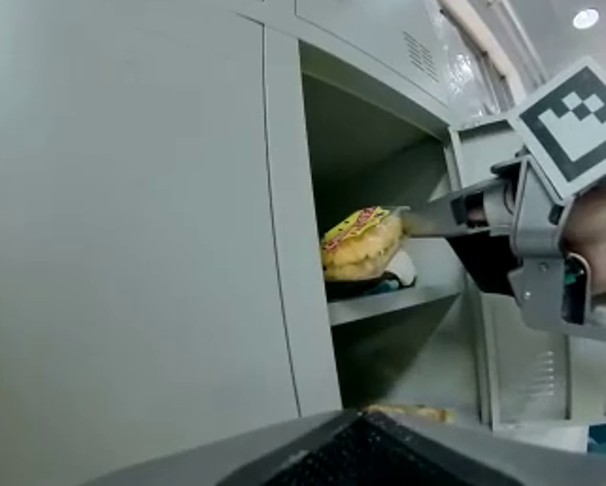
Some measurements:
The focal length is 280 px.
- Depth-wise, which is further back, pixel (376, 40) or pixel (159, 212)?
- Pixel (376, 40).
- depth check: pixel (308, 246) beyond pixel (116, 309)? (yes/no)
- Yes.
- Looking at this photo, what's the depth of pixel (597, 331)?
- 11.1 centimetres.
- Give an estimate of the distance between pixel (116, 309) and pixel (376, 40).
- 33.6 centimetres.
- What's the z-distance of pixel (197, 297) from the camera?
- 12.9 centimetres.
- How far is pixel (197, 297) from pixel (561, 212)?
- 19.0 centimetres.
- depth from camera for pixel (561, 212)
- 11.3 centimetres.
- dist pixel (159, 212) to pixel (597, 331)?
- 25.1 centimetres.
